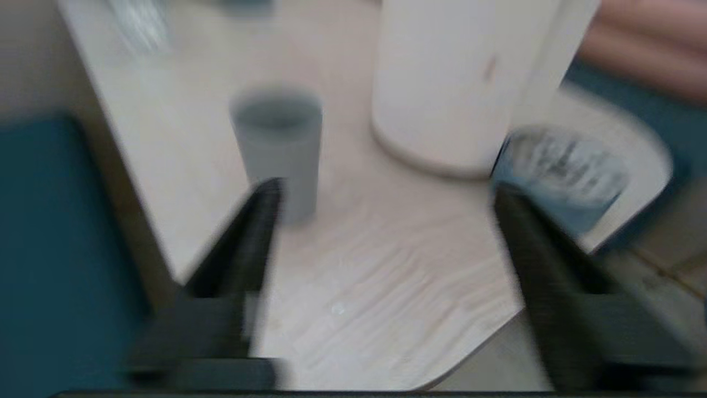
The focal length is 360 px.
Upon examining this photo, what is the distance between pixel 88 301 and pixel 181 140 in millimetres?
401

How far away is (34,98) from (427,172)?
1.167 metres

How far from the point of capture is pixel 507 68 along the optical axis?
338mm

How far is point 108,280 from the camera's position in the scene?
2.167ft

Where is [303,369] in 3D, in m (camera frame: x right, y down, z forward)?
(-0.037, 0.128, 0.268)

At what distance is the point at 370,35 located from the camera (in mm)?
727

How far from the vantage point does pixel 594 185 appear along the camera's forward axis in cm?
35.6

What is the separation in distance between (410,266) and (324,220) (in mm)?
97

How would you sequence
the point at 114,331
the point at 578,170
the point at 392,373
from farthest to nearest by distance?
1. the point at 114,331
2. the point at 578,170
3. the point at 392,373

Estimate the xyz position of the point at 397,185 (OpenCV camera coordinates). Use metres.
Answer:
(0.050, -0.015, 0.408)

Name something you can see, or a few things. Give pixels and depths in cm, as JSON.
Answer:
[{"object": "cup", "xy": [278, 143], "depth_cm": 29.0}]

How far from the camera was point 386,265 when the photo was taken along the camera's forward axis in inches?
13.03

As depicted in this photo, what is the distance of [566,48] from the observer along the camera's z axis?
1.156 ft

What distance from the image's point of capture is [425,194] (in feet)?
1.312

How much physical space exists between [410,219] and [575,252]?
268 millimetres

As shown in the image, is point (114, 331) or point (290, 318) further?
point (114, 331)

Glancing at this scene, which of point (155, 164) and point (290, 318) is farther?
point (155, 164)

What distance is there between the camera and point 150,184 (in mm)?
393
